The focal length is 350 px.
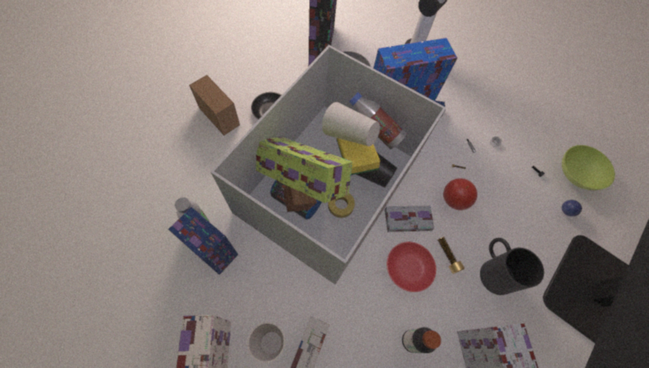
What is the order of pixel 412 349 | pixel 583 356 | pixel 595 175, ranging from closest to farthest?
pixel 412 349 < pixel 583 356 < pixel 595 175

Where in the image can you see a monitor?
[592,297]

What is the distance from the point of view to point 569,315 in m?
0.78

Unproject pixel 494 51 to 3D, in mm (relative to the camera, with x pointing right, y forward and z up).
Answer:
(547, 1130, 424)

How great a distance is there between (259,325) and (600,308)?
0.76m

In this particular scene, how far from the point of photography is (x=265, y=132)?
29.87 inches

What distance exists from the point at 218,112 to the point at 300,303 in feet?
1.61

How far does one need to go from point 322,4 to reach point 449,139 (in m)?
0.49

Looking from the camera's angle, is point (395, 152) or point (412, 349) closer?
point (412, 349)

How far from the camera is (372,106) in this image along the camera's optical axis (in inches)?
31.36

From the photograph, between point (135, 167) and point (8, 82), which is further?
point (8, 82)

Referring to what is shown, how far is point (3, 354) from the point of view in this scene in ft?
2.31

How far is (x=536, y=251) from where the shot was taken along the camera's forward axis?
852 millimetres

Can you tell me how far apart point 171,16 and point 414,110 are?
33.30 inches

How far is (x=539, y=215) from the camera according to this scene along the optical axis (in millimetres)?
893

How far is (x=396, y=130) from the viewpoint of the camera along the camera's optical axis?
0.81 metres

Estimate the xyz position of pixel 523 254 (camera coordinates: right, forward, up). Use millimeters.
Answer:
(426, 755, -150)

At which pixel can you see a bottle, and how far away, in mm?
(421, 340), 649 mm

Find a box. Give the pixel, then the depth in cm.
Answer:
(215, 104), 86.9 cm

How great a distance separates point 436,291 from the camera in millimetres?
800
